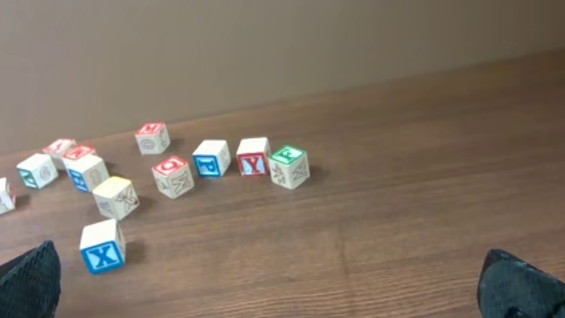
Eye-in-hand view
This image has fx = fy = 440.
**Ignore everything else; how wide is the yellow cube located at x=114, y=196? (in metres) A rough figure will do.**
0.04 metres wide.

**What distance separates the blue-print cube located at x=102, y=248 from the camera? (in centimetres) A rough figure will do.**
It's 37 centimetres away.

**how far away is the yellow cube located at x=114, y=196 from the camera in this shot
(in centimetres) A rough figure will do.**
I'd say 43 centimetres.

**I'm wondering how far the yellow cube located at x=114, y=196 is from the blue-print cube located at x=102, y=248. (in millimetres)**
That's roughly 73 millimetres.

